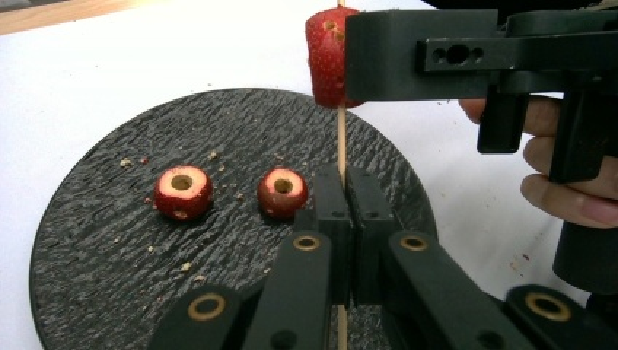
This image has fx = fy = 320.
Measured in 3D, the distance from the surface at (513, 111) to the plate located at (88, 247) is 204 mm.
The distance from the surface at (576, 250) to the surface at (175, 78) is 293 mm.
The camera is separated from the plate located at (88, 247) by 155 mm.
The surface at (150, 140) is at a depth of 204 mm.
